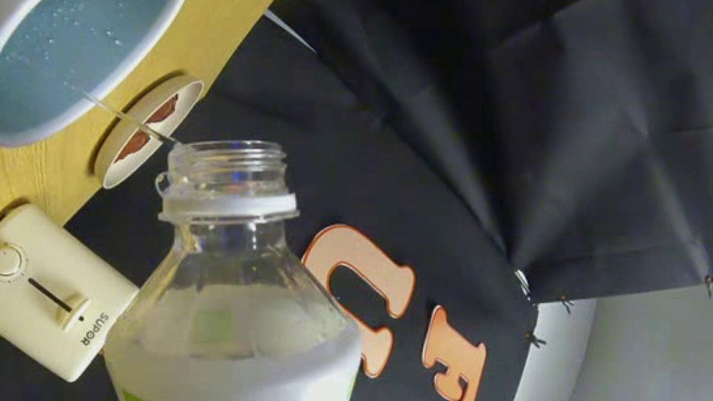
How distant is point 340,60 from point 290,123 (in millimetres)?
254

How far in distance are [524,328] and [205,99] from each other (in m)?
1.225

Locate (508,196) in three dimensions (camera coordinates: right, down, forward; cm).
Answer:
(42.9, -3.0, 115.6)

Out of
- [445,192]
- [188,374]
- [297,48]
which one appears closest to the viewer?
[188,374]

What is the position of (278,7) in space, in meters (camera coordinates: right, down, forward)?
(-0.141, -0.521, 0.891)

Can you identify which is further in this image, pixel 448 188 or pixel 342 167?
pixel 448 188

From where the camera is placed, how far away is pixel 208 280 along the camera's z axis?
8.2 centimetres

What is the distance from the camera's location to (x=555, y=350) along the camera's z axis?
5.215 feet

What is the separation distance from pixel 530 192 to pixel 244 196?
3.804 feet

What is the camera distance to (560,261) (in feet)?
4.192

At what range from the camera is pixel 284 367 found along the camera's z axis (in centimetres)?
7.2

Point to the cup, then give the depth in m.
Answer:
[9, 8], 0.048 m

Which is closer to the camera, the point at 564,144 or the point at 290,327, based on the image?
the point at 290,327

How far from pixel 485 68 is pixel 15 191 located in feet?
3.055

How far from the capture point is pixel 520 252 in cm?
129.1

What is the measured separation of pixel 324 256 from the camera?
789 millimetres

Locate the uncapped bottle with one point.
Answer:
[231, 385]

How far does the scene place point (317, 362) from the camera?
7.6 centimetres

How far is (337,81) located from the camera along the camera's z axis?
1014mm
